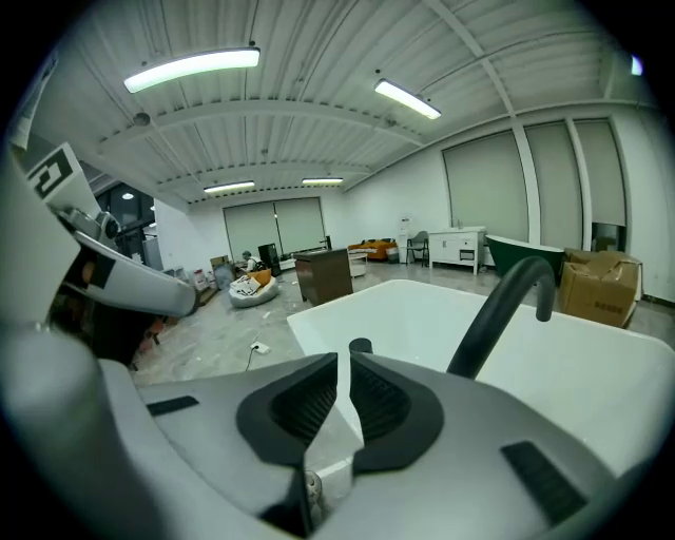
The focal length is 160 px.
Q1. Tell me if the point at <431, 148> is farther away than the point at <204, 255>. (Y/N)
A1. N

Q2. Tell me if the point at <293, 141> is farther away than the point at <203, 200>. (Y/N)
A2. N

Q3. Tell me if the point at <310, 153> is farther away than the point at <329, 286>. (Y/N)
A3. Y

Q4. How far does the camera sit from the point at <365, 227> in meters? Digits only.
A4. 5.67

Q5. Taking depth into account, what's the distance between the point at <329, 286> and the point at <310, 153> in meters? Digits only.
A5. 3.25

